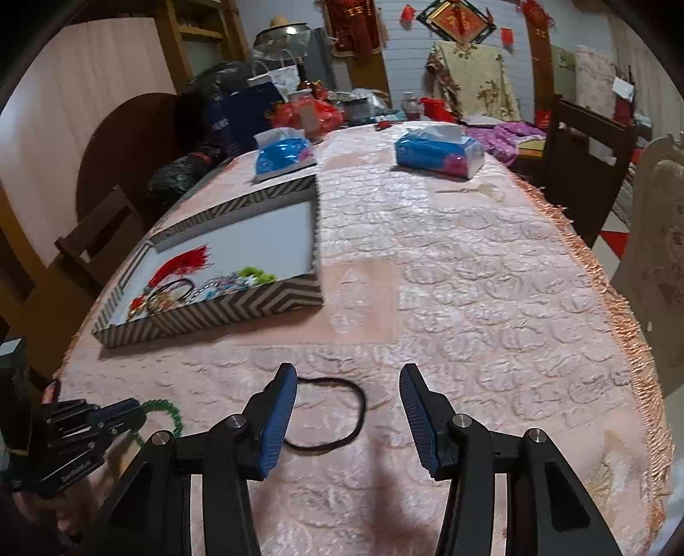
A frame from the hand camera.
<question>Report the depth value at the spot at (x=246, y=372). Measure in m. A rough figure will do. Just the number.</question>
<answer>0.19</answer>
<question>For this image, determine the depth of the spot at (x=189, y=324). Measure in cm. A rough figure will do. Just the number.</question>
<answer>23</answer>
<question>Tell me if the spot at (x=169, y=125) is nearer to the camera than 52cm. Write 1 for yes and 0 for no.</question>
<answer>0</answer>
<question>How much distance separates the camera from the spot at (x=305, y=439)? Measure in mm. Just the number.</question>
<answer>150</answer>
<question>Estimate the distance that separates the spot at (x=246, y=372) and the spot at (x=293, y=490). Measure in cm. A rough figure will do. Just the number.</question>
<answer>10</answer>
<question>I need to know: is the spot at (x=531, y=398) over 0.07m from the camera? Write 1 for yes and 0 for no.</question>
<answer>1</answer>
